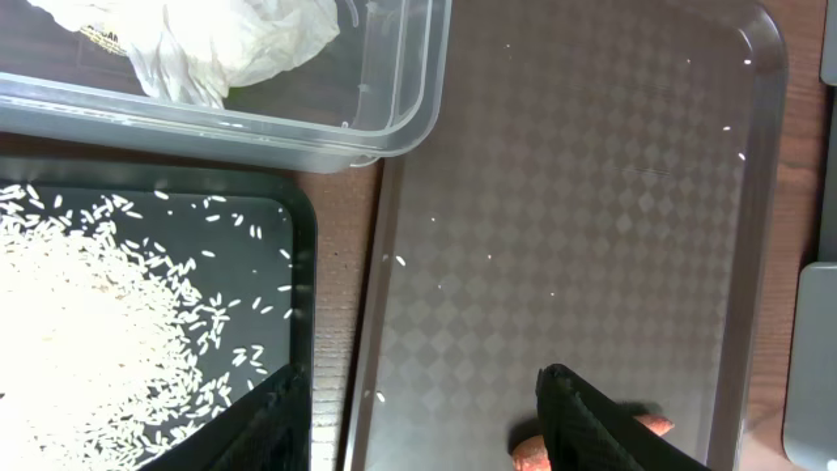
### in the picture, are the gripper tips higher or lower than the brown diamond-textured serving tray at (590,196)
lower

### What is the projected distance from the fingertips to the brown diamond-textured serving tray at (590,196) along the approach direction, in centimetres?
approximately 20.0 centimetres

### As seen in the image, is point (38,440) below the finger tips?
yes

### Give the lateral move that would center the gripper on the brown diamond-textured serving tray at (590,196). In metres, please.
0.115 metres to the right

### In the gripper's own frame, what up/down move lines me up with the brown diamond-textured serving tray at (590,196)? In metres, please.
0.030 metres down

